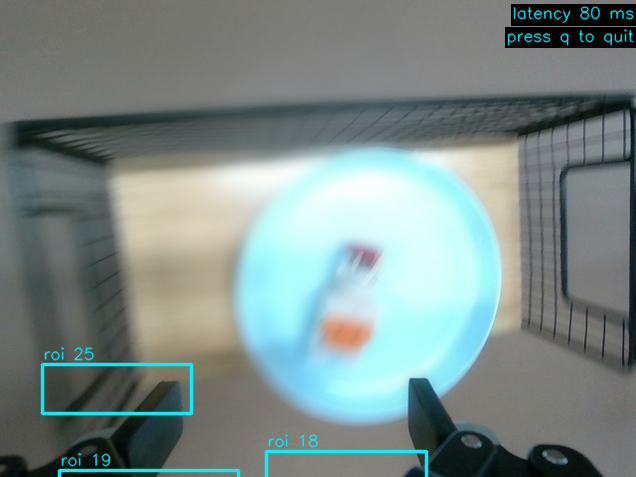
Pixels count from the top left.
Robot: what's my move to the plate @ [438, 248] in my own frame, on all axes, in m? right: 0.100 m, up: 0.046 m and forward: 0.134 m
